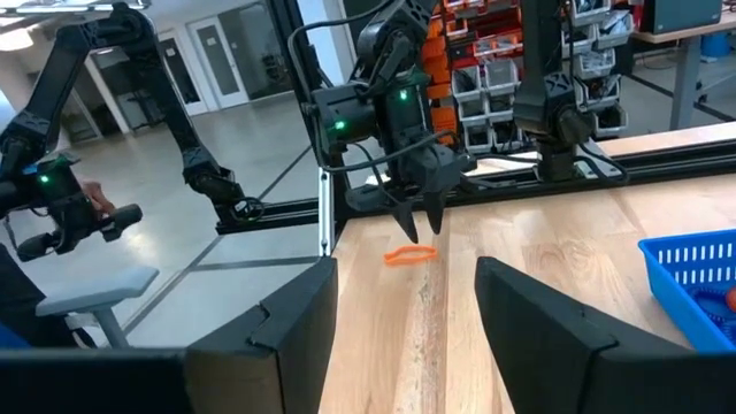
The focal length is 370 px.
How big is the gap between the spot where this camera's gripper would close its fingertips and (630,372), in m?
0.064

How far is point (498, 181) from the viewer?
635 millimetres

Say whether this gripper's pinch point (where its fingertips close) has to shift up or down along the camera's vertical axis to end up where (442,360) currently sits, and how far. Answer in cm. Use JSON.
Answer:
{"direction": "down", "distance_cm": 13.2}

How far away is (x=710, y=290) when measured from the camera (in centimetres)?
35.5

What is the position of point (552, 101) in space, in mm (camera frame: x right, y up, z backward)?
(251, 147, -507)

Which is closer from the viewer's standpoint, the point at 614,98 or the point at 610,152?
the point at 610,152

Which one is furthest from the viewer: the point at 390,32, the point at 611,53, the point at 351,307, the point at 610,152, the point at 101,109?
the point at 101,109

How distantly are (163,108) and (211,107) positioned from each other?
207.78 inches

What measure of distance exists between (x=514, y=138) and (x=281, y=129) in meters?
3.245

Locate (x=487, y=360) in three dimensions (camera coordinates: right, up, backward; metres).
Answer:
(0.113, -0.146, -0.356)

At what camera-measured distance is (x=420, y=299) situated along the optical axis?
45.2 cm

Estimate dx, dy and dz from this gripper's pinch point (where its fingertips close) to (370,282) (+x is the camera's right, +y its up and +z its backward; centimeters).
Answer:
(-0.9, -8.1, -39.6)

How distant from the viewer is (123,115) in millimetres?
5088

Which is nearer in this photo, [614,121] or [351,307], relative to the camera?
[351,307]

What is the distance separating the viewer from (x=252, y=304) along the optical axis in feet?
6.305

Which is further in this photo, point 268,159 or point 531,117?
point 268,159

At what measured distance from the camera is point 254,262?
2.287 m

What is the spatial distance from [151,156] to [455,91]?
4.759 m

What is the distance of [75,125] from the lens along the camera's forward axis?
5097 mm

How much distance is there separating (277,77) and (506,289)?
5.609 m

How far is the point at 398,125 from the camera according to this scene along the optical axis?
0.444m

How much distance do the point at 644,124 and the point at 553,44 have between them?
267.4 cm

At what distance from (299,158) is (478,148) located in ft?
6.441

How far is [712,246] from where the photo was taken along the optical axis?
35.2 centimetres

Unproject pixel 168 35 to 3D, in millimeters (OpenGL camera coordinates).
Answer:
(-2699, 2331, -4948)

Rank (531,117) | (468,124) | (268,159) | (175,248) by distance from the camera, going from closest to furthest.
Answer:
(531,117) → (468,124) → (175,248) → (268,159)

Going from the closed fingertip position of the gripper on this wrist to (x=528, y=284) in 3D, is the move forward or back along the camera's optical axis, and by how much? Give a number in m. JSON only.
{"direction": "back", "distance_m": 0.024}
